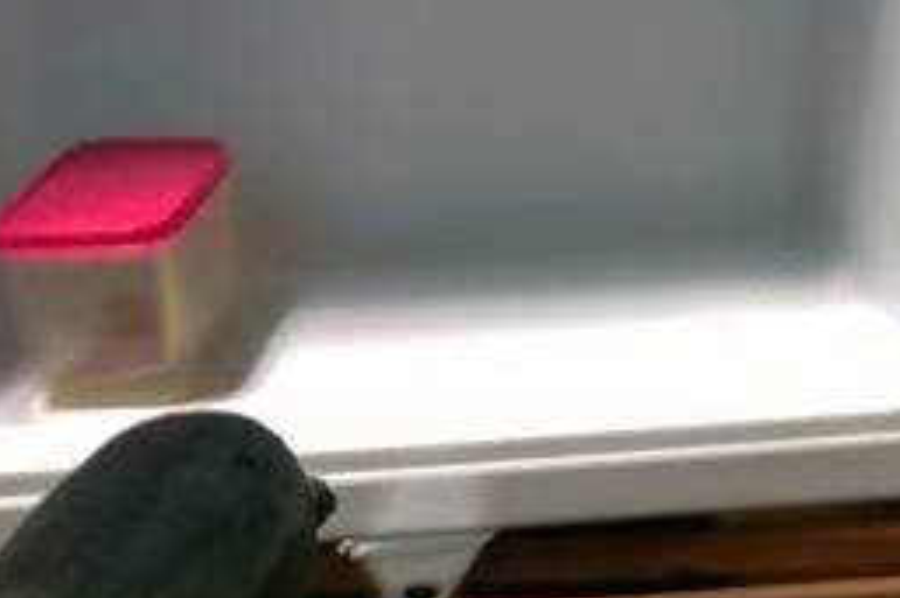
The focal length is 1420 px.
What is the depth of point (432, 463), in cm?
46.1
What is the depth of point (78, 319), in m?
0.467
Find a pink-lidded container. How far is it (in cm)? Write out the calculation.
Location: (117, 243)
Endpoints: (8, 269), (232, 269)
Apparent size = 232 - 8 = 224 px
Real size ≈ 7.7 cm
Depth = focal length × real size / apparent size = 1420 × 7.7 / 224 = 48.8 cm
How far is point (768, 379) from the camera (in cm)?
48.4
